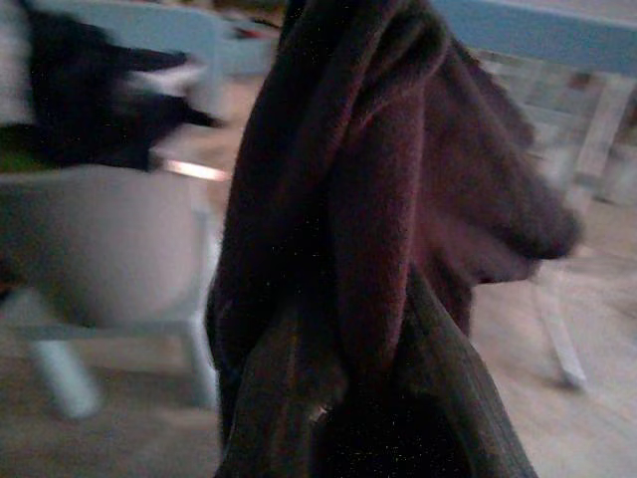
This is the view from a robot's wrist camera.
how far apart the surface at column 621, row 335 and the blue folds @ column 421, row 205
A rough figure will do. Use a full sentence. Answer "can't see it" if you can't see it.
can't see it
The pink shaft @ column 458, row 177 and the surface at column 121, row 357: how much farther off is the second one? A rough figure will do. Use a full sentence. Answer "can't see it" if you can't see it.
can't see it
